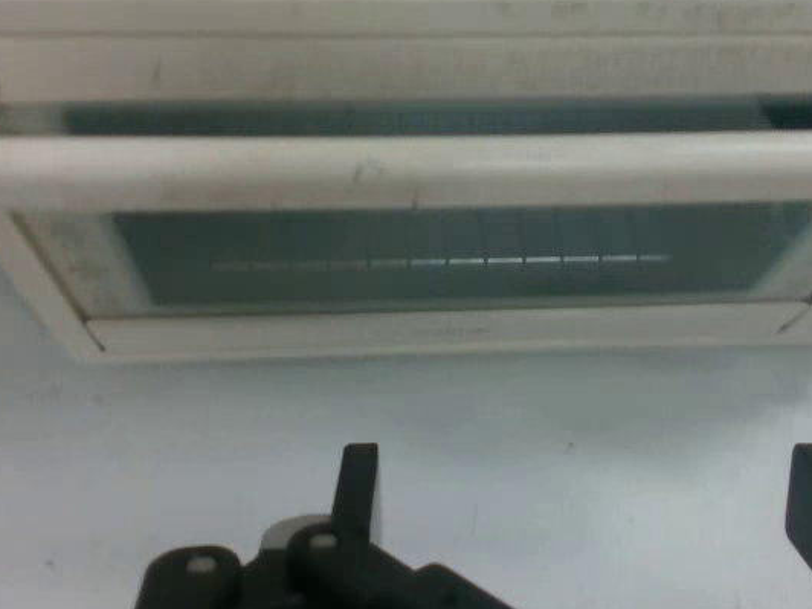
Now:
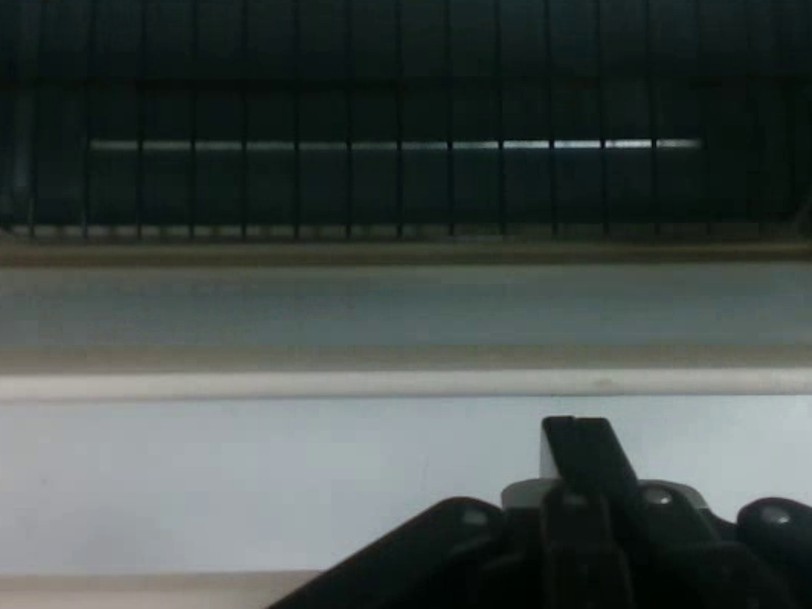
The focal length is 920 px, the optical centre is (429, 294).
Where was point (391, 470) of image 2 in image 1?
[453, 510]
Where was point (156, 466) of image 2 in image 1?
[254, 511]
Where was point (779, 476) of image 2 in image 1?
[775, 507]
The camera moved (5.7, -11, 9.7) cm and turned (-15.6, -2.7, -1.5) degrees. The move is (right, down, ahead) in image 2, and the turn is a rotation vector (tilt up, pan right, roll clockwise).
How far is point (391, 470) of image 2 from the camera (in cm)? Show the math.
Same point in image 1: (453, 510)
Lens distortion: small
Without the rotation = (453, 510) rotated by (15.6, 2.7, 1.5) degrees = (493, 257)
Parallax in y = 257 - 470 = -213 px
Pixels from centre = 257 - 294 = -37 px
Depth = (focal length * move down - pixels from centre * move ahead) / parallax = (920 * (-11) - (-37) * 9.7) / (-213) = (-10120 - (-358.9)) / (-213) = -9761.1 / (-213) = 45.8 cm
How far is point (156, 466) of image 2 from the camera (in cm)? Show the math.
Same point in image 1: (254, 511)
Lens distortion: small
Without the rotation = (254, 511) rotated by (15.6, 2.7, 1.5) degrees = (300, 252)
Parallax in y = 252 - 466 = -214 px
Pixels from centre = 252 - 294 = -42 px
Depth = (focal length * move down - pixels from centre * move ahead) / parallax = (920 * (-11) - (-42) * 9.7) / (-214) = (-10120 - (-407.4)) / (-214) = -9712.6 / (-214) = 45.4 cm
